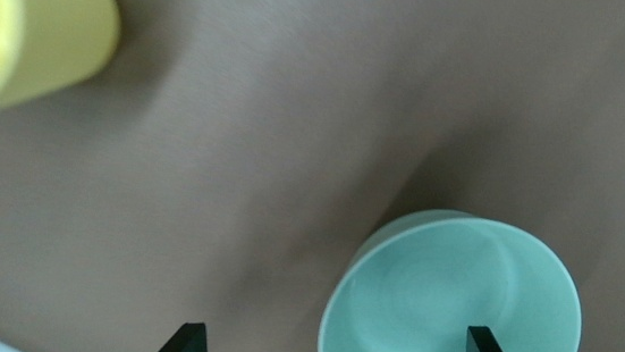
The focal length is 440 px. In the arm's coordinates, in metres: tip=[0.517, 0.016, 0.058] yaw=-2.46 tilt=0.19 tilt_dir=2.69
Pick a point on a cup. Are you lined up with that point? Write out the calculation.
Cup: pixel (439, 273)
Going straight down, the gripper lands at: (335, 255)
Error right in the image ≈ 0.055 m
Error up in the image ≈ -0.015 m
Image right, in the arm's axes = (cos(yaw), sin(yaw)) = (cos(-2.46), sin(-2.46)) = (-0.777, -0.630)
Image up, in the arm's axes = (-sin(yaw), cos(yaw)) = (0.630, -0.777)
Move = error right * image right + error up * image up = 0.055 * (-0.777, -0.630) + (-0.015) * (0.630, -0.777) = (-0.052, -0.023) m
Goal = tip + move = (0.517, 0.016) + (-0.052, -0.023) = (0.465, -0.007) m
Distance to move = sqrt((-0.052)^2 + (-0.023)^2) = 0.057 m
Lined up (within 0.02 m)? 0.057 >= 0.02, so no
